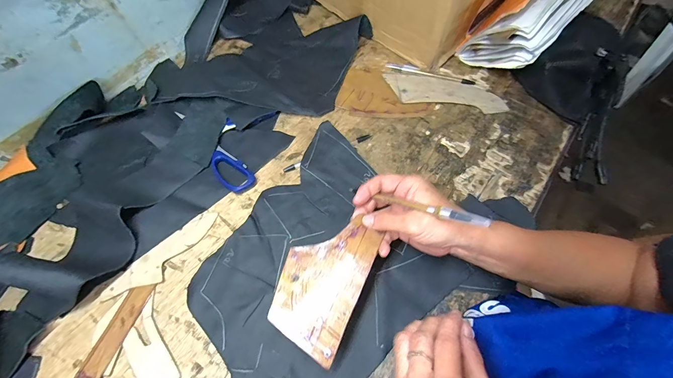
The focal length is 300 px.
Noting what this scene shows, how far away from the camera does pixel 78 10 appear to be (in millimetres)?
416

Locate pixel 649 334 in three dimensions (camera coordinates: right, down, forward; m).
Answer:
(0.205, 0.095, 0.199)

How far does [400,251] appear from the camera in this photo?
14.48 inches

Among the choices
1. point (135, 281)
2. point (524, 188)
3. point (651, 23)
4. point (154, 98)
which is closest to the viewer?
point (135, 281)

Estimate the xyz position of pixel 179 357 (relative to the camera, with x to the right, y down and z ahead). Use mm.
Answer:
(-166, 179, 322)

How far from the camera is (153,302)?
0.349 metres

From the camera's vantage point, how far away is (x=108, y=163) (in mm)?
426

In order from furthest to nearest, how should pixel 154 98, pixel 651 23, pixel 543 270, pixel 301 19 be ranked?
pixel 651 23
pixel 301 19
pixel 154 98
pixel 543 270

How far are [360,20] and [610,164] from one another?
4.786 ft

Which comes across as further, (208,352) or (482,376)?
(208,352)

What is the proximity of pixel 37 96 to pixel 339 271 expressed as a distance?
19.30 inches

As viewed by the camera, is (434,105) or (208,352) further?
(434,105)

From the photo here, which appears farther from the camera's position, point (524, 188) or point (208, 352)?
point (524, 188)

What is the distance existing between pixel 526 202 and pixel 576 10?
11.45 inches

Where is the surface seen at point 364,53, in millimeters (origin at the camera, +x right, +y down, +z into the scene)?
(50, -244, 548)

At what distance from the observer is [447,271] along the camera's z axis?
35.6 cm

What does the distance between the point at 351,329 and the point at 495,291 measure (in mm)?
171

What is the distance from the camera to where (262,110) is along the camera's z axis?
0.469m

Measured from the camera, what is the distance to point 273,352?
1.056ft

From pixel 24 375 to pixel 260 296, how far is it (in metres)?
0.247

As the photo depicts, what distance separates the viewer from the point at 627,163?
135.9 cm

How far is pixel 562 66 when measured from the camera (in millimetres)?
445

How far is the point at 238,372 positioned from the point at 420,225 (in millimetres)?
240
